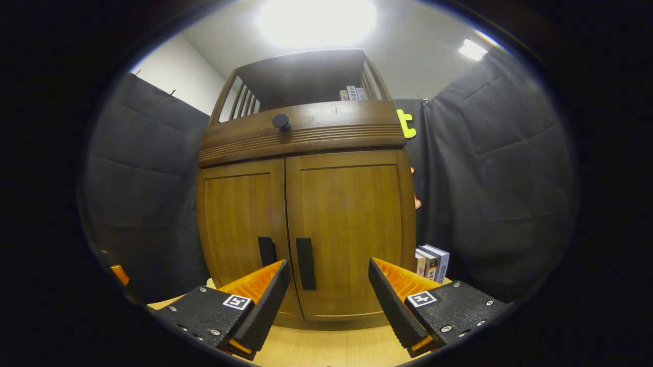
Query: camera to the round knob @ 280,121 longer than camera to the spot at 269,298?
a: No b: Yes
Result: b: Yes
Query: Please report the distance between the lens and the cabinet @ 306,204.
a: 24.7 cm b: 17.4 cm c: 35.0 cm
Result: c: 35.0 cm
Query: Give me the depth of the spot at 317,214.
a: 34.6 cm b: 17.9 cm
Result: a: 34.6 cm
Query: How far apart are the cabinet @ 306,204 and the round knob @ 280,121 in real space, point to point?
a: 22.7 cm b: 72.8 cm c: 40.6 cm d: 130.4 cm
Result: a: 22.7 cm
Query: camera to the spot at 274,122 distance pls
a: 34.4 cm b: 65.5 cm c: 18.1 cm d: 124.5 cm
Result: a: 34.4 cm
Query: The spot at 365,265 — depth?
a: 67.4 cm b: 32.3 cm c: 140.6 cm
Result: b: 32.3 cm
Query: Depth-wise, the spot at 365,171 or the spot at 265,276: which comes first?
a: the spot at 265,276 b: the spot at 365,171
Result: a: the spot at 265,276
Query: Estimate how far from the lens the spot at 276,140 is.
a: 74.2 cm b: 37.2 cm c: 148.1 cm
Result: b: 37.2 cm
